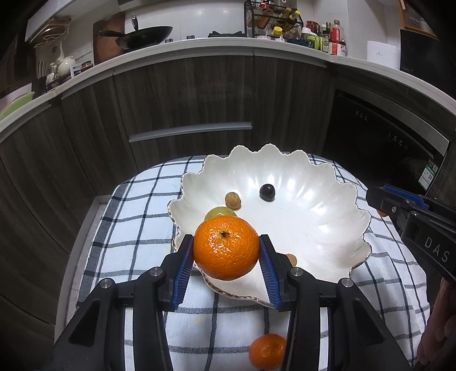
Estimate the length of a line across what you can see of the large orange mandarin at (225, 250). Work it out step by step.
Physical size: about 4.4 cm
Edge pixels: (222, 280), (229, 214)
Apparent size = sqrt((229 - 222)^2 + (280 - 214)^2) = 66 px
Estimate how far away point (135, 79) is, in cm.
53.8
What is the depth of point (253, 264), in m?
0.11
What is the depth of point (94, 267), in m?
0.20
